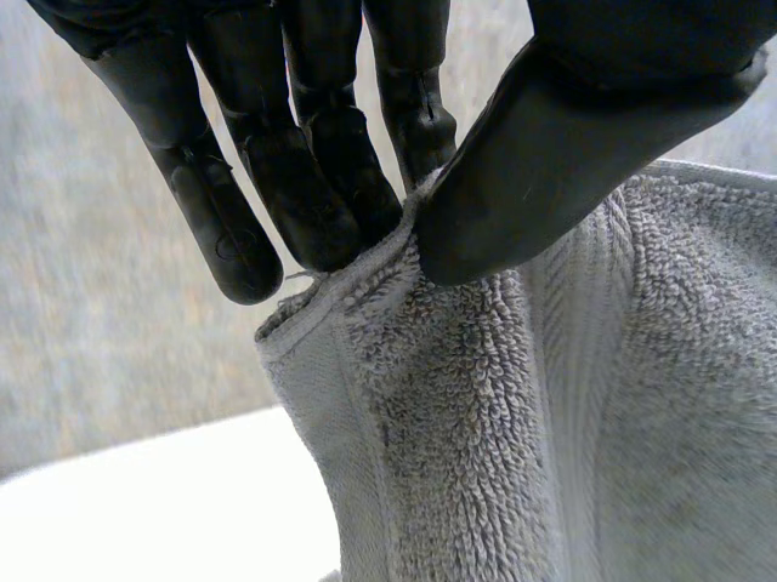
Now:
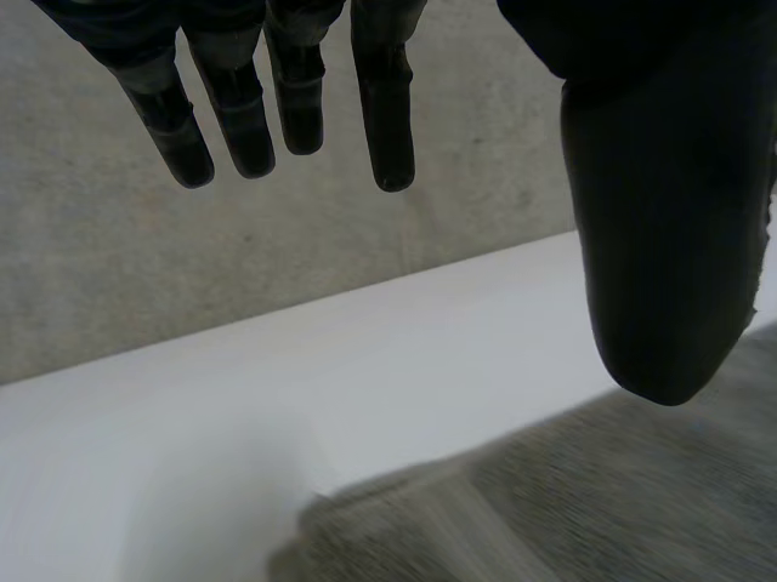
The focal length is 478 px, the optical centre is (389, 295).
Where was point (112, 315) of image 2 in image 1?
[152, 401]
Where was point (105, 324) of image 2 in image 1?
[145, 409]
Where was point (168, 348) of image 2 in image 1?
[201, 435]
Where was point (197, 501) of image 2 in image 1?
out of view
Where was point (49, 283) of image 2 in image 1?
[100, 369]
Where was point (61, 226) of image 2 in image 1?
[117, 318]
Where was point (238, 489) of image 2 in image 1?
out of view
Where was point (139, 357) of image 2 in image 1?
[173, 442]
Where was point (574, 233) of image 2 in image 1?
hidden
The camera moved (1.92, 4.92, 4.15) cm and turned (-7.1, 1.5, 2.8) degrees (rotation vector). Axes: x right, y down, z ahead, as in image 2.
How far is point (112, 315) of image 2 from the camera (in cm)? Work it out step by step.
Same point in image 1: (152, 401)
Lens distortion: small
Corrected for the turn = (152, 401) rotated by (7.1, -1.5, -2.8) degrees = (145, 353)
Shift in y = 353 − 315 = 38 px
Pixels from centre = 353 − 295 = 58 px
Depth = (focal length × move down − pixels from centre × move ahead) ÷ shift = (478 × 4.92 − 58 × 4.15) ÷ 38 = (2351.76 − 240.7) ÷ 38 = 2111.06 ÷ 38 = 55.6 cm
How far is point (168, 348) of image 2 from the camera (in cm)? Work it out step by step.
Same point in image 1: (201, 435)
Lens distortion: small
Corrected for the turn = (201, 435) rotated by (7.1, -1.5, -2.8) degrees = (198, 383)
Shift in y = 383 − 348 = 35 px
Pixels from centre = 383 − 295 = 88 px
Depth = (focal length × move down − pixels from centre × move ahead) ÷ shift = (478 × 4.92 − 88 × 4.15) ÷ 35 = (2351.76 − 365.2) ÷ 35 = 1986.56 ÷ 35 = 56.8 cm
